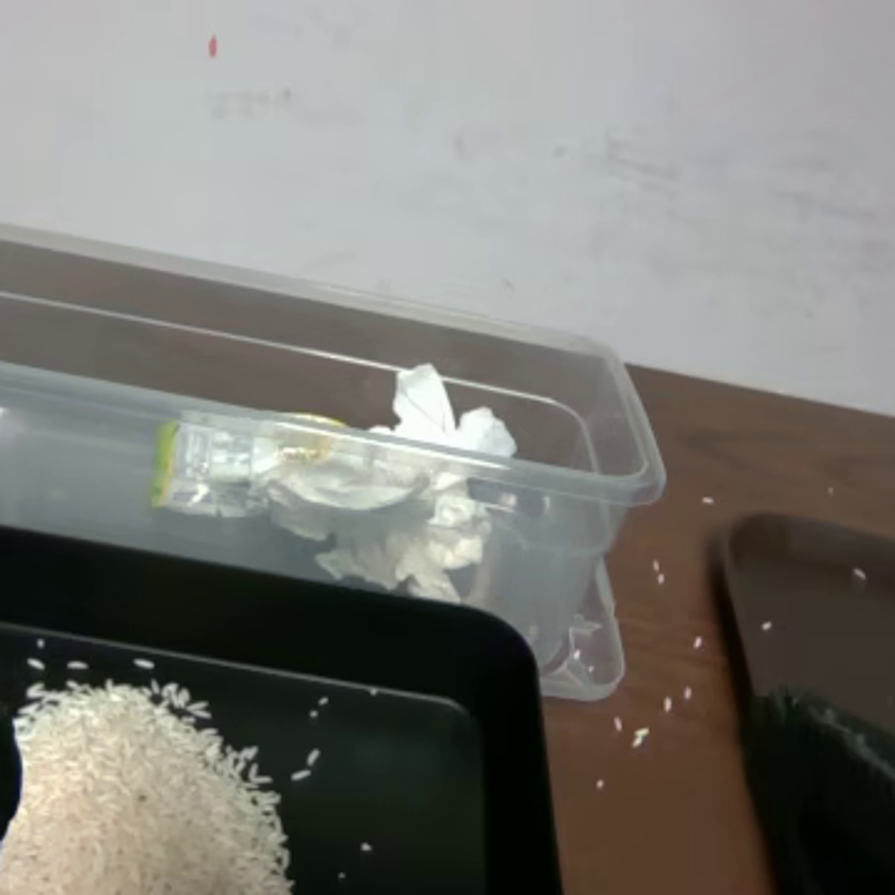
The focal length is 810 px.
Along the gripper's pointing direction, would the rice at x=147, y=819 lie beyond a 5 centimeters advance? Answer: Yes
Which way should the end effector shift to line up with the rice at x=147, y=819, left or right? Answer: left
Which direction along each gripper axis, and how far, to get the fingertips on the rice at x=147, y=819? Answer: Left 7.0 centimeters, down 14.1 centimeters, forward 10.2 centimeters
